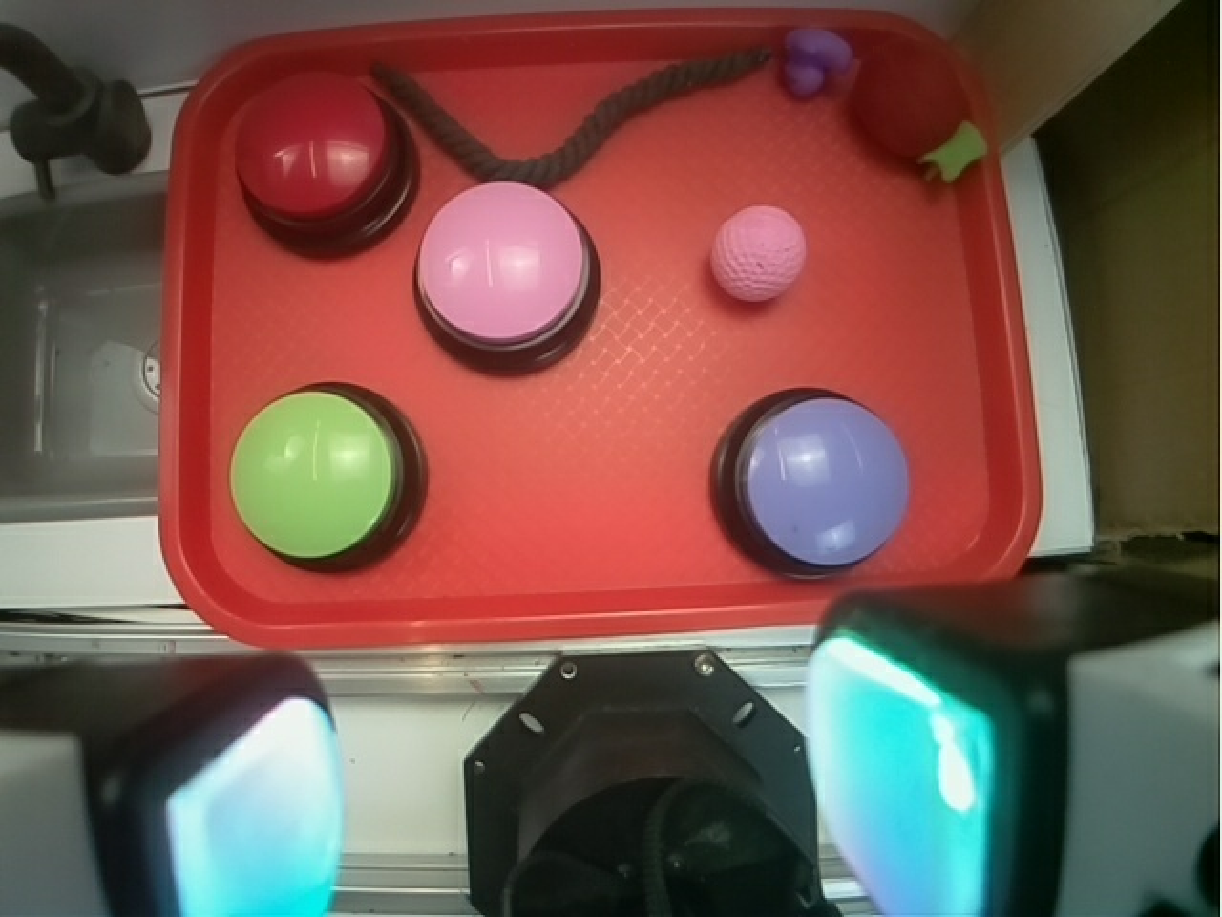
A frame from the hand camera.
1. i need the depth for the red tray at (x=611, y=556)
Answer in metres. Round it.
0.31 metres.
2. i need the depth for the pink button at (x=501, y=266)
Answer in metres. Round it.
0.28 metres.
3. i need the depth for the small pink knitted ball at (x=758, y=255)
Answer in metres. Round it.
0.30 metres.
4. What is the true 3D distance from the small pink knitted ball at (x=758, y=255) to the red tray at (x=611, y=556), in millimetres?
161 millimetres.
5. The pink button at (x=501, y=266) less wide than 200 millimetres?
Yep.
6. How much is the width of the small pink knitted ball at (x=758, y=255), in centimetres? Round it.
5 centimetres.
